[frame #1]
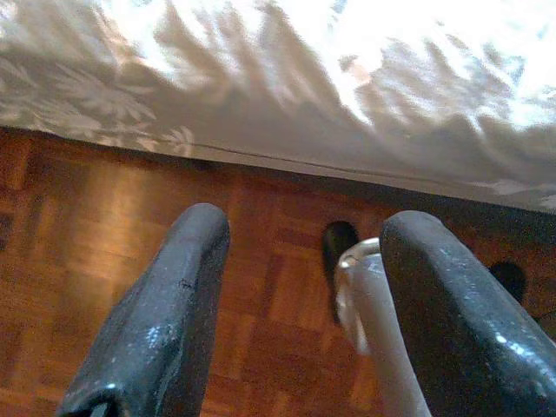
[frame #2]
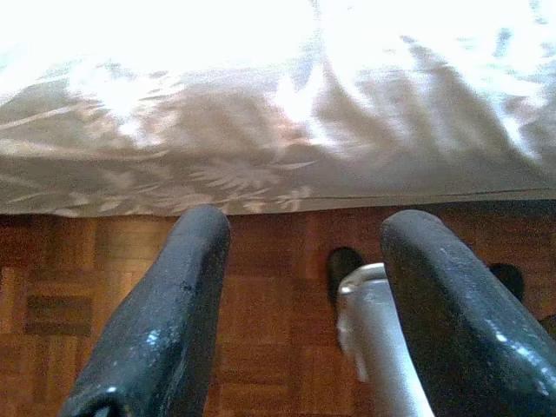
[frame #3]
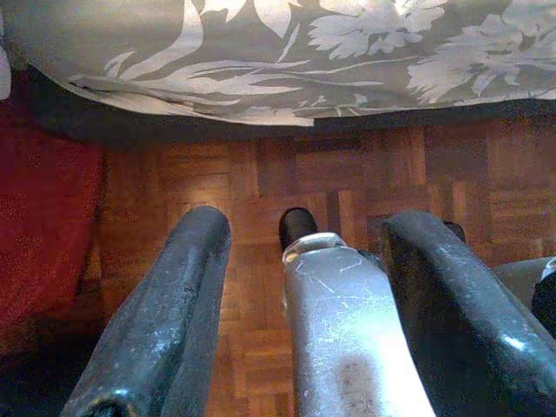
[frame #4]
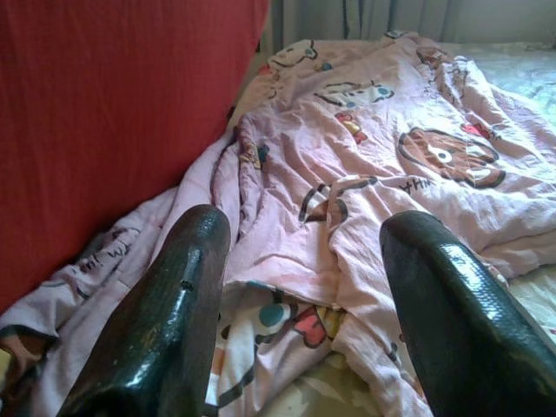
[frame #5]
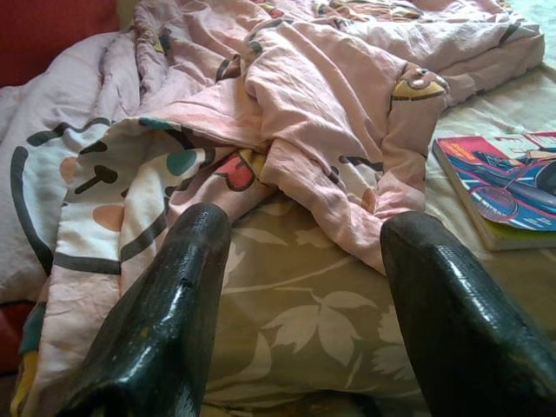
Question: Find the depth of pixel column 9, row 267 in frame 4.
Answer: 12.5 inches

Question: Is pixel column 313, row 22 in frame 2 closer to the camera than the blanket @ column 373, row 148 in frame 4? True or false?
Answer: true

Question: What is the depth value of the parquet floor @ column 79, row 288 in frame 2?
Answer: 28.7 inches

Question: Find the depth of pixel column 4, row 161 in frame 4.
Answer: 10.3 inches

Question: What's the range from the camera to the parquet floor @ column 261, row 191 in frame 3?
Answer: 26.4 inches

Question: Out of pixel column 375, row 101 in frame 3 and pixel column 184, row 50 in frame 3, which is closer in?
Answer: pixel column 184, row 50 in frame 3

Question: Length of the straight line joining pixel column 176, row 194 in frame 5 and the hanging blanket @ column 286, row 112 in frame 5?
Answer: 4.7 inches

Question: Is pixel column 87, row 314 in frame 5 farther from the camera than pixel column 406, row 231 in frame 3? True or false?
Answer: true

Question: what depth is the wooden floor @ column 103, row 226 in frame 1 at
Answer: 27.5 inches

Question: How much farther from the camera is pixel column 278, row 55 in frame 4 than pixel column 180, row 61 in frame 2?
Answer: 35.2 inches

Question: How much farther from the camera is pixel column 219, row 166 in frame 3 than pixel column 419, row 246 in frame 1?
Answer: 22.9 inches

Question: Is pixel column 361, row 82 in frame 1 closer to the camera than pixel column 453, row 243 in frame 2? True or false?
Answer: false

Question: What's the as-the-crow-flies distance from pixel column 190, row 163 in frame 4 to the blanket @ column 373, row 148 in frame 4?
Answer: 15.0 inches

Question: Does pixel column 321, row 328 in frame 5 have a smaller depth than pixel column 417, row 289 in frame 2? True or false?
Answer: false

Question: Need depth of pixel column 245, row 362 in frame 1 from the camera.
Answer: 27.2 inches

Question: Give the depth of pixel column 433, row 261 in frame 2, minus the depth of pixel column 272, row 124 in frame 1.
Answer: -9.0 inches

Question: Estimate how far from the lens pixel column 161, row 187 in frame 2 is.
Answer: 15.3 inches

